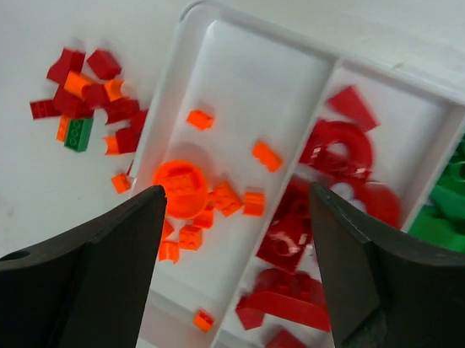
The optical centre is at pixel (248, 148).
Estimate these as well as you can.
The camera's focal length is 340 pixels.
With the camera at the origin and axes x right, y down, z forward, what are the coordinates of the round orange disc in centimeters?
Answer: (-4.9, 2.5, 25.1)
